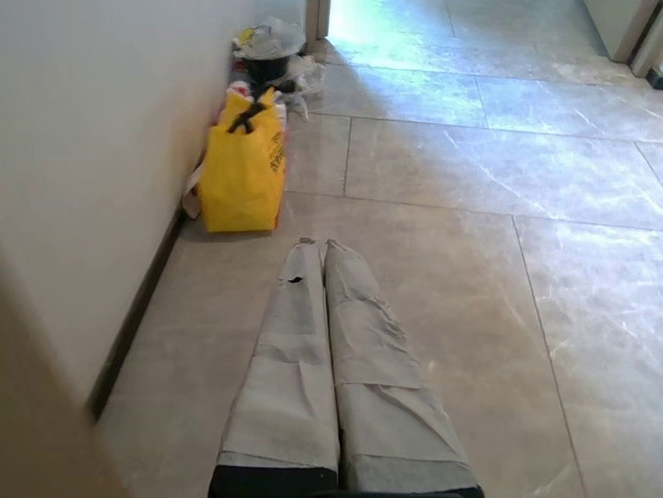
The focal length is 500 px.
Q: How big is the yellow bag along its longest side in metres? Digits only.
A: 0.302
